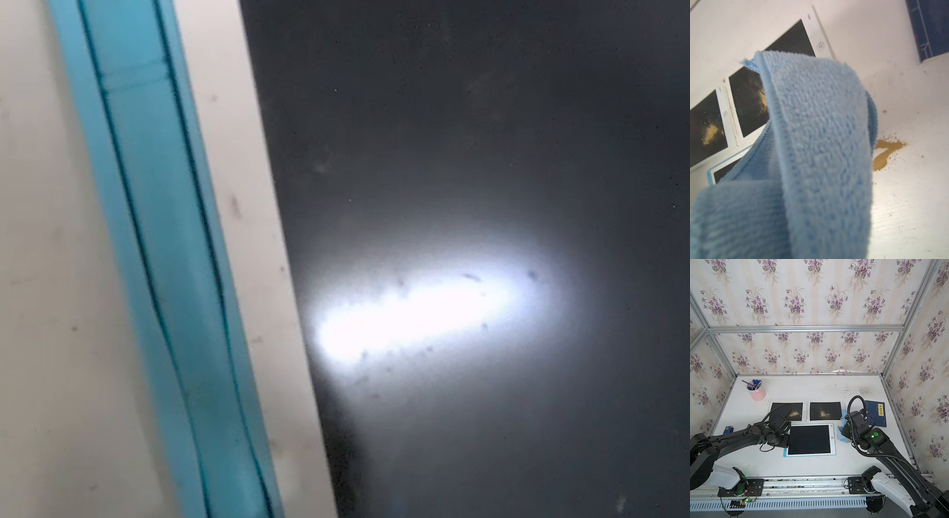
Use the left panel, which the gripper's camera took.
How far is the dark screen at <680, 41> from me, looking through this camera?
Answer: 107 mm
Calculate the distance from the spot at pixel <456, 44> to the dark screen at <680, 41>.
Answer: 36 mm
What depth does the camera see the spot at pixel <427, 487> at?
Answer: 118 mm
If you measured straight from the spot at pixel <627, 494> to the spot at pixel <668, 162> with a ruler, what would you get?
Answer: 57 mm
By how much does the camera's distance to the spot at pixel <627, 494> exceed its distance to the spot at pixel <529, 70>?
Answer: 31 mm
Say how far the spot at pixel <654, 394> is from the spot at pixel <529, 70>.
Answer: 60 mm
